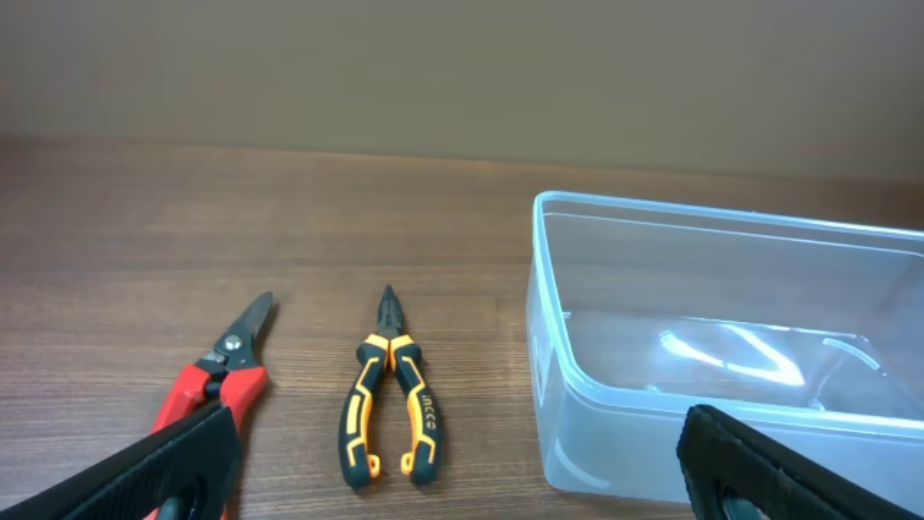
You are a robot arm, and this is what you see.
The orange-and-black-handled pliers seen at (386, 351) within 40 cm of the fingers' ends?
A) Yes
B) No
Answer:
A
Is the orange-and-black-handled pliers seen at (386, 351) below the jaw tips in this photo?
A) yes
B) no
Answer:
B
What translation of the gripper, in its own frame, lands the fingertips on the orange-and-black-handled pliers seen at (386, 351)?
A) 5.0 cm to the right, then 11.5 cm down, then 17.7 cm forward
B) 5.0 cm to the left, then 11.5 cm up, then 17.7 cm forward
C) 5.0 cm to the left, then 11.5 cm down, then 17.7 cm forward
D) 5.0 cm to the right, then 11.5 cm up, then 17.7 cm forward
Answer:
C
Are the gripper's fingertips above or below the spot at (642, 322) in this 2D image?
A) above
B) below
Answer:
B
